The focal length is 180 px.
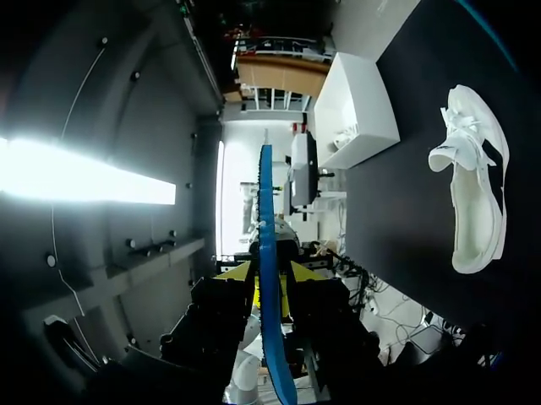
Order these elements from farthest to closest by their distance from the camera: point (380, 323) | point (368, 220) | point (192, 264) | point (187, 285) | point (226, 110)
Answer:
point (226, 110)
point (192, 264)
point (187, 285)
point (380, 323)
point (368, 220)

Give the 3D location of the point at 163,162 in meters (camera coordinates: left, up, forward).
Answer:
(2.237, 0.756, 3.167)

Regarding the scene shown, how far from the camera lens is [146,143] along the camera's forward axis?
8.115ft

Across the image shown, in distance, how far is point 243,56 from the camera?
2.477 meters

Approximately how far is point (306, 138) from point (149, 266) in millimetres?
2849

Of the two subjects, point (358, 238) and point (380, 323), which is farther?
point (380, 323)

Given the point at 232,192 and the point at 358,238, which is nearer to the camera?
the point at 358,238

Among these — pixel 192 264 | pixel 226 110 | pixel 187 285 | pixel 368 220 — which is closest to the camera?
pixel 368 220

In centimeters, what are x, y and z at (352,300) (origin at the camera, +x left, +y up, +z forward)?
(-92.3, -116.2, 164.3)

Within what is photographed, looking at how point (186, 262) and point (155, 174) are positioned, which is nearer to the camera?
point (155, 174)

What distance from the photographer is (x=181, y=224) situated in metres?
4.051

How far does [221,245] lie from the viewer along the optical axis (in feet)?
15.941

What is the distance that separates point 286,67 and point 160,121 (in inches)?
101.89

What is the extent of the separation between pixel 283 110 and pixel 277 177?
2094 millimetres

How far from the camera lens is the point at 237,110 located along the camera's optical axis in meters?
4.907

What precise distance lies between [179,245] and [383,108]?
4.256m

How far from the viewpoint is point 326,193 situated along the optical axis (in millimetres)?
1671

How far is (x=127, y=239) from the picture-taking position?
79.36 inches

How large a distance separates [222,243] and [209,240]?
0.400 meters

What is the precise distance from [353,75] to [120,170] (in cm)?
182.0

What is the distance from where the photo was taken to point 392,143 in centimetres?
39.7

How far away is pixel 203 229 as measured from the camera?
4.804 m

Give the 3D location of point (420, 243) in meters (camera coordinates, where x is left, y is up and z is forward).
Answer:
(-0.346, -0.104, 0.299)
